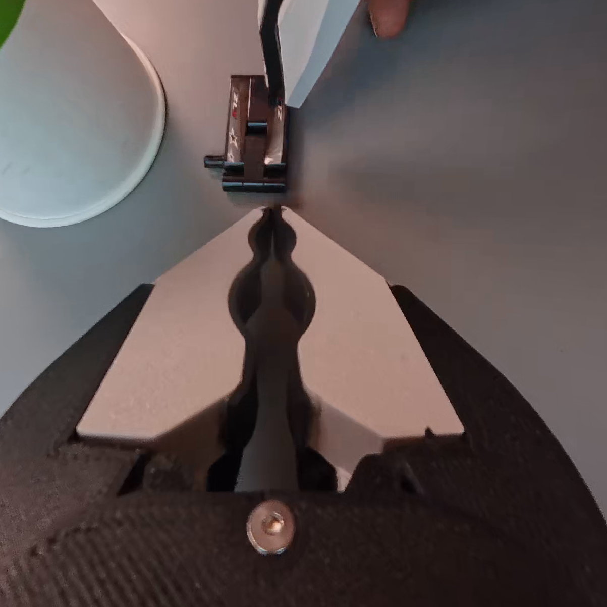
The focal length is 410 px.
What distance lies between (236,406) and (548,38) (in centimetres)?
18.5

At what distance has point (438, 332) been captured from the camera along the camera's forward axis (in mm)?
88

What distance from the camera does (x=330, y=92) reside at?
154mm

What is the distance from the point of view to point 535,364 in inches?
6.06

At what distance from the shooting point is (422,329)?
88mm

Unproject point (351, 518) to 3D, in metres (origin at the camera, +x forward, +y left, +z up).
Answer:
(0.056, -0.006, -0.026)

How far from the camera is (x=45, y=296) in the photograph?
0.488 ft

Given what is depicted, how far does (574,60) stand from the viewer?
156mm

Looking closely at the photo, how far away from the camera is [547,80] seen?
15.6cm

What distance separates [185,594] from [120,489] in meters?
0.02

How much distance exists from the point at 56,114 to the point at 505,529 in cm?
13.5

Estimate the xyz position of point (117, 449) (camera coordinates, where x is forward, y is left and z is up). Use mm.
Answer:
(65, 29, -22)

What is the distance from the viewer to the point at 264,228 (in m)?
0.12

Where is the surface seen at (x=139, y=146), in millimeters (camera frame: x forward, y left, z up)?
(143, 63, 60)

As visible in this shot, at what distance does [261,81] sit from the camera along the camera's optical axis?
0.486 ft
